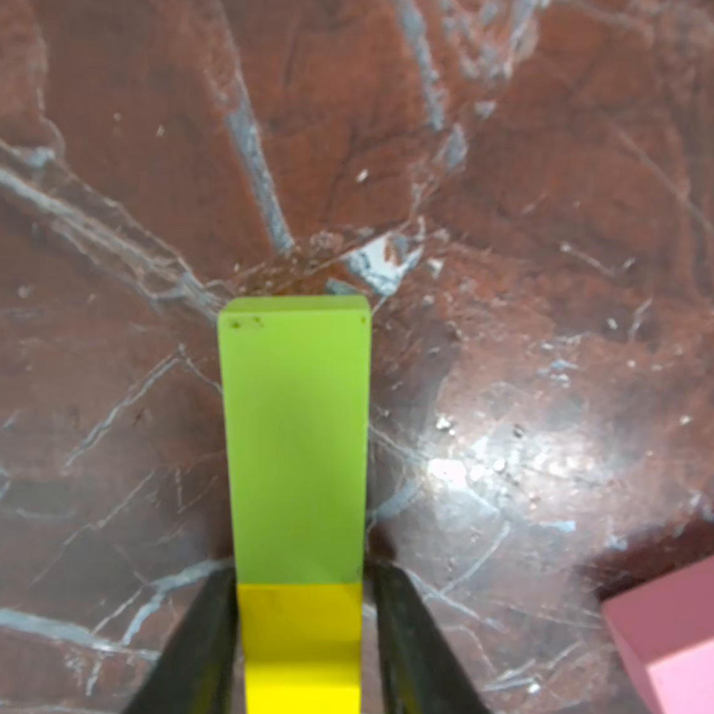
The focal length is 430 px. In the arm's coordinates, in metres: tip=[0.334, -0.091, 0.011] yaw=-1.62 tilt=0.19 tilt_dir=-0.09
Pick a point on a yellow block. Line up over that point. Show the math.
Yellow block: pixel (300, 649)
Going straight down, the gripper lands at: (308, 591)
Offset right in the picture ≈ -0.002 m
Offset up in the picture ≈ -0.003 m
Picture right, in the arm's axes = (cos(yaw), sin(yaw)) = (cos(-1.62), sin(-1.62)) = (-0.049, -0.999)
Picture up, in the arm's axes = (-sin(yaw), cos(yaw)) = (0.999, -0.049)
Move = offset right · picture right + offset up · picture up = -0.002 · (-0.049, -0.999) + (-0.003) · (0.999, -0.049) = (-0.003, 0.002) m
Goal = tip + move = (0.334, -0.091) + (-0.003, 0.002) = (0.331, -0.089) m
Distance to move = √((-0.003)² + 0.002²) = 0.004 m
Lined up already (within 0.02 m)? 0.004 < 0.02, so yes
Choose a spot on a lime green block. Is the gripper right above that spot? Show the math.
Lime green block: pixel (295, 438)
Going straight down, the gripper lands at: (308, 591)
Offset right in the picture ≈ -0.002 m
Offset up in the picture ≈ 0.041 m
Picture right, in the arm's axes = (cos(yaw), sin(yaw)) = (cos(-1.62), sin(-1.62)) = (-0.049, -0.999)
Picture up, in the arm's axes = (-sin(yaw), cos(yaw)) = (0.999, -0.049)
Move = offset right · picture right + offset up · picture up = -0.002 · (-0.049, -0.999) + 0.041 · (0.999, -0.049) = (0.041, 0.000) m
Goal = tip + move = (0.334, -0.091) + (0.041, 0.000) = (0.375, -0.091) m
Distance to move = √(0.041² + 0.000²) = 0.041 m
Lined up (within 0.02 m)? 0.041 ≥ 0.02, so no
